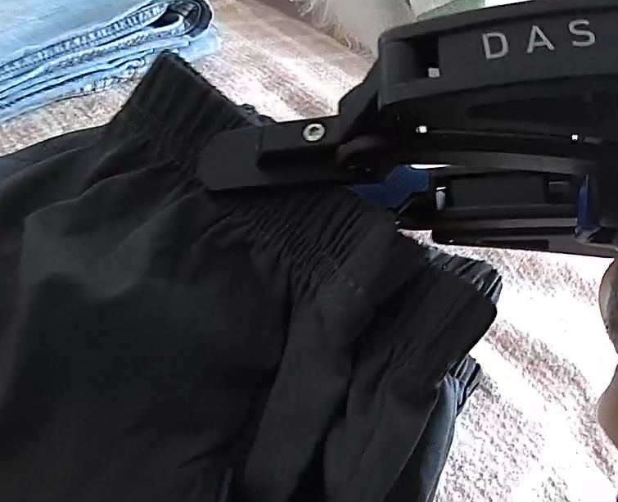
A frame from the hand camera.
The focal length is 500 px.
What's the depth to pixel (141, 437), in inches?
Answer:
The camera is 4.7 in from pixel (141, 437).
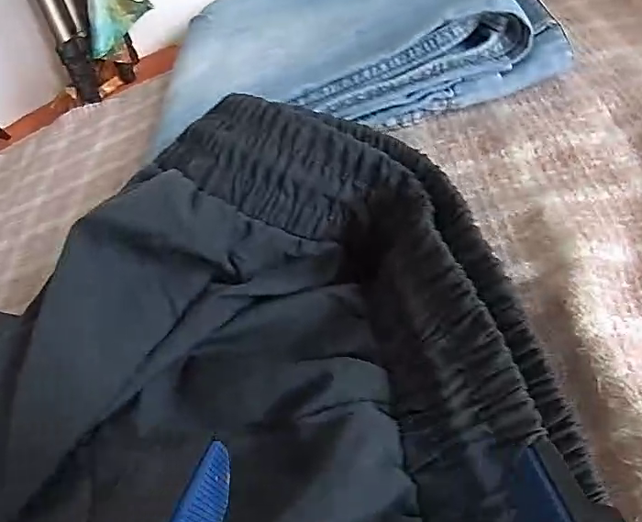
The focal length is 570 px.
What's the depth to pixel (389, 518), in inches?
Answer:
The camera is 6.5 in from pixel (389, 518).
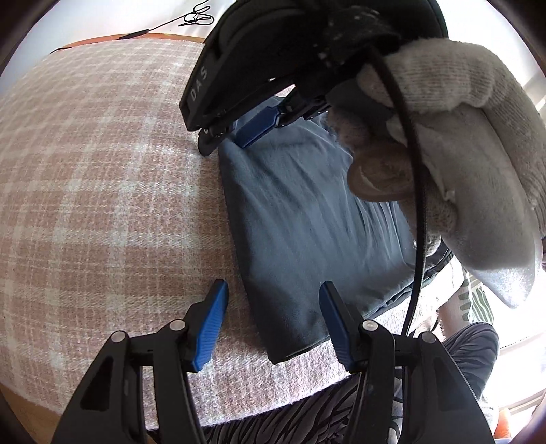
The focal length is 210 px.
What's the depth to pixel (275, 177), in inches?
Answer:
The camera is 7.5 in from pixel (275, 177).
